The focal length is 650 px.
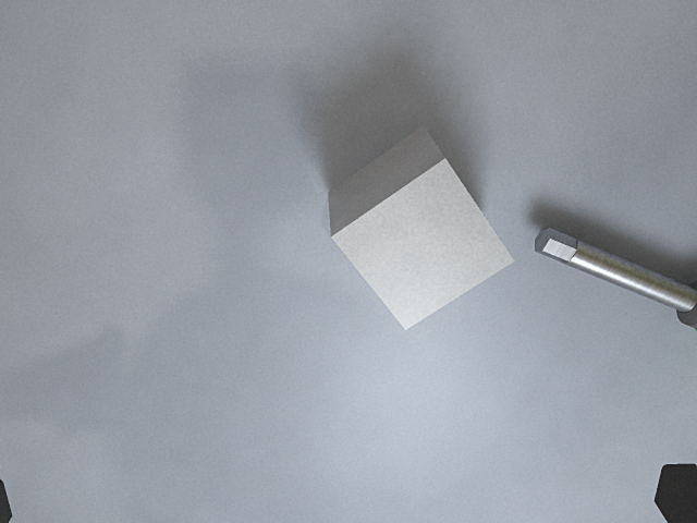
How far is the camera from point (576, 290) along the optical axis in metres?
0.21

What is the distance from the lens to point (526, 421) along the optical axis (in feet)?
0.78

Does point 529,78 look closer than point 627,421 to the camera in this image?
Yes

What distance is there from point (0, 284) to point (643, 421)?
227mm

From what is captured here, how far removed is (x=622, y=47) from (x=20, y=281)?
193 mm

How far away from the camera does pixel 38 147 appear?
0.608ft

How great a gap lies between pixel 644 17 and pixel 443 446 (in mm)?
155

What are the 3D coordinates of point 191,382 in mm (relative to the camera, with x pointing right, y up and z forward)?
(-54, -42, 222)

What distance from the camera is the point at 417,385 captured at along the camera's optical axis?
0.745ft

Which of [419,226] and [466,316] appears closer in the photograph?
[419,226]

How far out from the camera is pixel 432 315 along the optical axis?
215mm

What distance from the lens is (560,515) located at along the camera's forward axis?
257 mm

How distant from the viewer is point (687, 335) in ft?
0.73

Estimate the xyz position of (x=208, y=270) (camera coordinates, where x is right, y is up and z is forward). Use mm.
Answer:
(-44, -3, 204)

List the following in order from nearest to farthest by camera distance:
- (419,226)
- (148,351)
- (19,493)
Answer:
(419,226) → (148,351) → (19,493)

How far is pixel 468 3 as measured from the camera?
175mm

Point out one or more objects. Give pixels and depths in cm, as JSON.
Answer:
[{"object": "block", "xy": [414, 230], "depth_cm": 16.5}]

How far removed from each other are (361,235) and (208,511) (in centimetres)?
14.3
